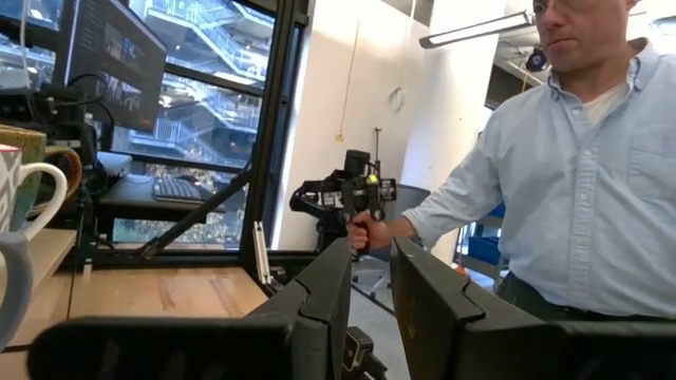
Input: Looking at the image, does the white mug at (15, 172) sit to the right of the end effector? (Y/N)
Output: N
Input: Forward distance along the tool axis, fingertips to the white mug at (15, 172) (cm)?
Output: The white mug at (15, 172) is 13.1cm ahead.
